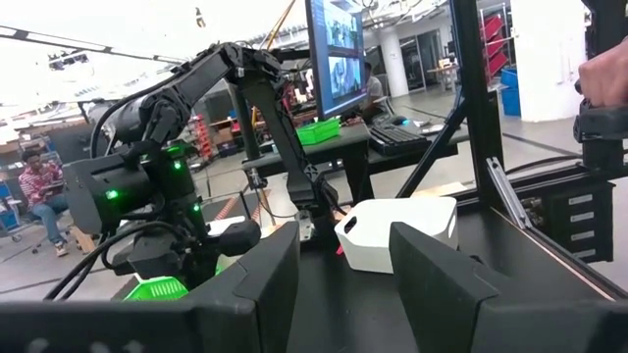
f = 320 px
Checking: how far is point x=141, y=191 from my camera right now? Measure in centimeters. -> Estimated at 35.5 centimeters.
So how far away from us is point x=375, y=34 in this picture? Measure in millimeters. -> The camera is 4496 millimeters from point x=375, y=34.
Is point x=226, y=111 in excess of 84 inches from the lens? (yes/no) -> Yes
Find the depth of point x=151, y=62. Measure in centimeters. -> 453.8 centimeters, roughly.
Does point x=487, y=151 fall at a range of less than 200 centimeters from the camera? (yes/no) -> Yes
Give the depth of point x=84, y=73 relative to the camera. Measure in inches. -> About 164.9 inches.
